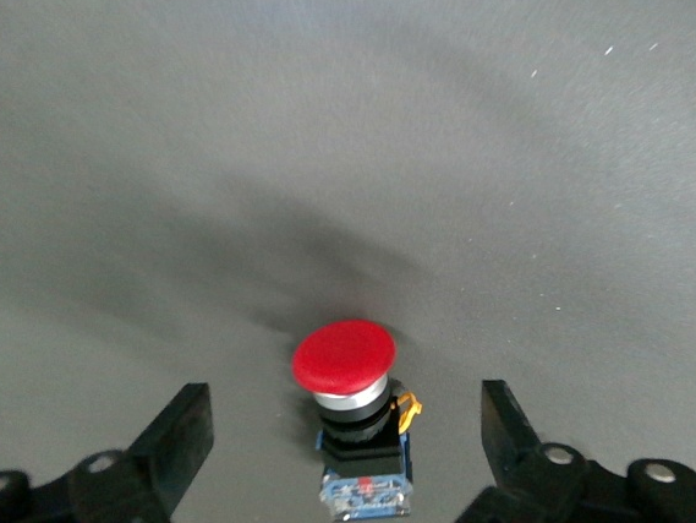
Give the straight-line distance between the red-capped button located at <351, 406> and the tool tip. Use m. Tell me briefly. approx 0.006 m
